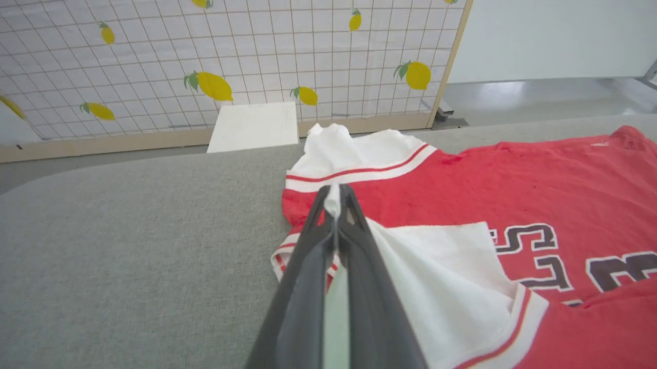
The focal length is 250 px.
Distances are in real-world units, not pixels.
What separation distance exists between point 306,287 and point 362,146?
22.6 centimetres

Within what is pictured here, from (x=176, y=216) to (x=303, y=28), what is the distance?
0.58m

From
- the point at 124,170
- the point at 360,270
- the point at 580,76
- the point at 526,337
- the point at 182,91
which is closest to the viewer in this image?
the point at 360,270

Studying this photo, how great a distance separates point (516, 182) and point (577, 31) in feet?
3.77

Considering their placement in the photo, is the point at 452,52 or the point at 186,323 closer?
the point at 186,323

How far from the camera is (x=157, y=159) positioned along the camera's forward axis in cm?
28.8

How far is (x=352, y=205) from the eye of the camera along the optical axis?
9.3 cm

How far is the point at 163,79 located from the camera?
668 millimetres

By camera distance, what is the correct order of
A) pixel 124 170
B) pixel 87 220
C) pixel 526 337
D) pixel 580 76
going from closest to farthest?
1. pixel 526 337
2. pixel 87 220
3. pixel 124 170
4. pixel 580 76

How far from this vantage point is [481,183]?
23.4 centimetres

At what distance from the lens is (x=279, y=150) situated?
0.942ft

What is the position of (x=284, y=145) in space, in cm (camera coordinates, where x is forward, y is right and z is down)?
(29.6, -5.0, -3.5)

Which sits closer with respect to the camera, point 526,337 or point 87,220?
point 526,337

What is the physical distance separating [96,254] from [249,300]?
0.440ft

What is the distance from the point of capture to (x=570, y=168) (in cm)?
25.0

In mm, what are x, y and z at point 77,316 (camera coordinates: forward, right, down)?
(156, -165, 94)

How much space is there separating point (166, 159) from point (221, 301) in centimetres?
19.2

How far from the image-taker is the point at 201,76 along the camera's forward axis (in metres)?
0.68

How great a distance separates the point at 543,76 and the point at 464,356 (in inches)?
52.44

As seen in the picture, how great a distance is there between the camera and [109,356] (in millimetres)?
140

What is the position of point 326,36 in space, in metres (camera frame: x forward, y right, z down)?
(0.644, -0.001, -0.362)

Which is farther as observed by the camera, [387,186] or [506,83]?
[506,83]

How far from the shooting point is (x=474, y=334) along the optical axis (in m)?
0.12
